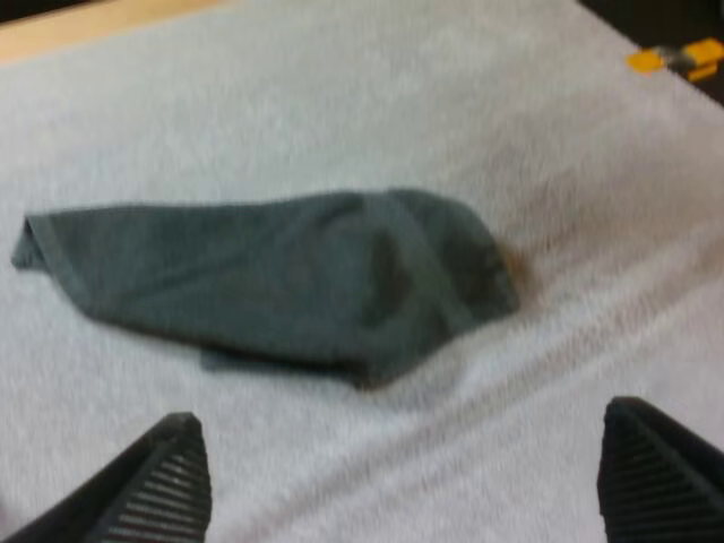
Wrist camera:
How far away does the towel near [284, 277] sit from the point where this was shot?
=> 18.4 in.
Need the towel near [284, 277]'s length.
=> 11.9 in.
